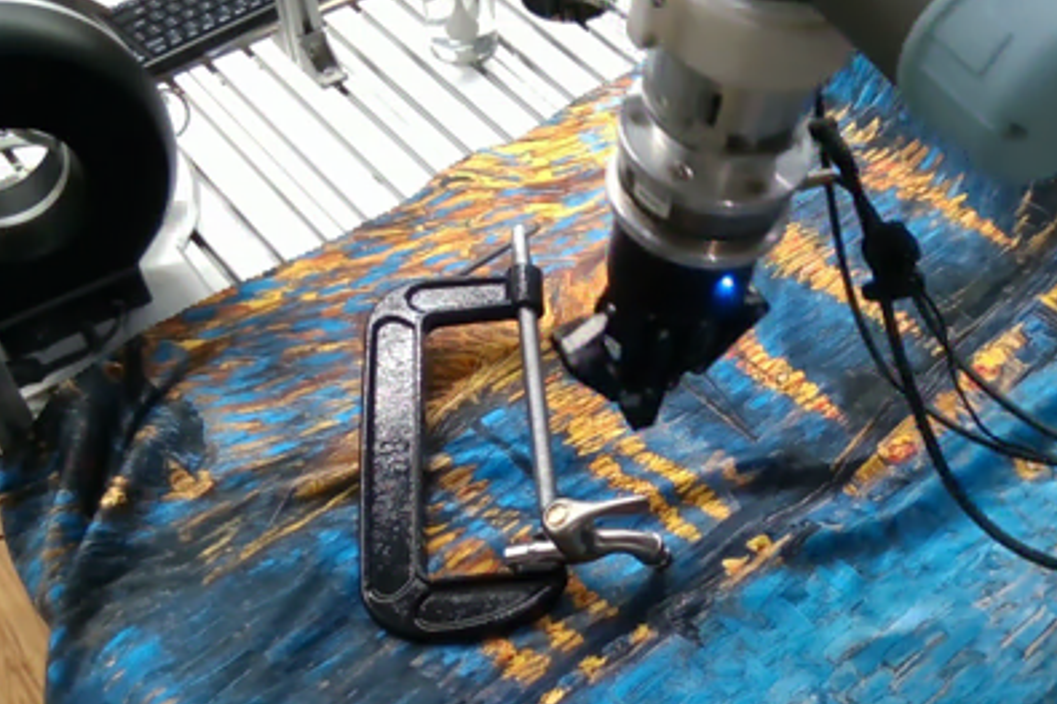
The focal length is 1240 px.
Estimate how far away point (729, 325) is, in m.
0.682
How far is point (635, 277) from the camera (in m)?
0.596
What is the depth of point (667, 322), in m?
0.633
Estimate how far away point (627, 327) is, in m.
0.630
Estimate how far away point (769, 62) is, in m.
0.487
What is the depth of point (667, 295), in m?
0.595
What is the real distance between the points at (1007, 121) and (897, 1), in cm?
5.5
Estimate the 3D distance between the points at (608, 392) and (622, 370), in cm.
1.7
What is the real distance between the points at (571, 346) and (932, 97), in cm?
26.9
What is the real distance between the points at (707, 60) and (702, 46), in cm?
0.6
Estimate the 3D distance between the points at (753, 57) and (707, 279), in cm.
12.4
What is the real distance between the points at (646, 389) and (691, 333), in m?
0.050
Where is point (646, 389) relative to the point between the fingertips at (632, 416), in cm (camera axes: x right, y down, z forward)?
0.9, -1.3, -4.4
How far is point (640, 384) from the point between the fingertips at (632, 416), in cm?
5.3
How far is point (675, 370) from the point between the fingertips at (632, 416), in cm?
5.5
